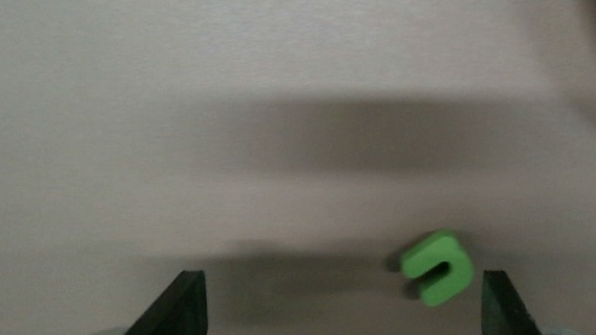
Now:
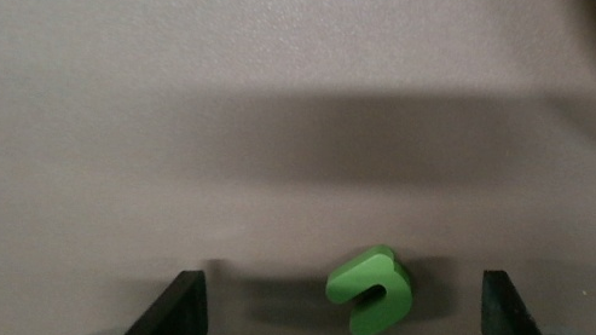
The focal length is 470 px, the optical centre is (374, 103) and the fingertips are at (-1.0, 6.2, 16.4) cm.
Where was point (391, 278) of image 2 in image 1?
[455, 256]
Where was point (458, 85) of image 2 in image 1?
[477, 85]
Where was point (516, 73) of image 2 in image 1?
[540, 78]
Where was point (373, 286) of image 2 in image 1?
[440, 263]
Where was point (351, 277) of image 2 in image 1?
[423, 256]
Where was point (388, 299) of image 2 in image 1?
[453, 273]
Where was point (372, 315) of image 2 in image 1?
[440, 286]
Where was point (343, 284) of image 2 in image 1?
[418, 262]
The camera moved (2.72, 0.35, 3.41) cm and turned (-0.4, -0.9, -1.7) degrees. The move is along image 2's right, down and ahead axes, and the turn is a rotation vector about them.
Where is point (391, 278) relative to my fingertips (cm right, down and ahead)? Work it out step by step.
In image 1: (455, 256)
Lens distortion: small
Corrected for the turn = (455, 256) rotated by (0.4, 0.9, 1.7) degrees = (458, 255)
Disparity in x = 458 − 391 = 67 px
Pixels from centre = 458 − 374 = 84 px
Depth = (focal length × move right − pixels from centre × move ahead) / disparity = (470 × 2.72 − 84 × 3.41) / 67 = (1278.4 − 286.44) / 67 = 991.96 / 67 = 14.8 cm
Right of the camera = (x − centre x) × depth / focal length = (391 − 374) × 14.8 / 470 = 0.5 cm
Down from the camera = (y − centre y) × depth / focal length = (278 − 103) × 14.8 / 470 = 5.5 cm
From the fingertips = (right, down, depth) − fingertips = (0.5, 5.5, 14.8) − (-1.0, 6.2, 16.4) = (1.5, -0.7, -1.6) cm
Between the fingers? yes
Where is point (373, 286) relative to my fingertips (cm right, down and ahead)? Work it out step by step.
In image 1: (440, 263)
Lens distortion: small
Corrected for the turn = (440, 263) rotated by (0.4, 0.9, 1.7) degrees = (443, 262)
Disparity in x = 443 − 373 = 70 px
Pixels from centre = 443 − 374 = 69 px
Depth = (focal length × move right − pixels from centre × move ahead) / disparity = (470 × 2.72 − 69 × 3.41) / 70 = (1278.4 − 235.29) / 70 = 1043.11 / 70 = 14.9 cm
Right of the camera = (x − centre x) × depth / focal length = (373 − 374) × 14.9 / 470 = 0.0 cm
Down from the camera = (y − centre y) × depth / focal length = (286 − 103) × 14.9 / 470 = 5.8 cm
From the fingertips = (right, down, depth) − fingertips = (0.0, 5.8, 14.9) − (-1.0, 6.2, 16.4) = (1.0, -0.4, -1.5) cm
Between the fingers? yes
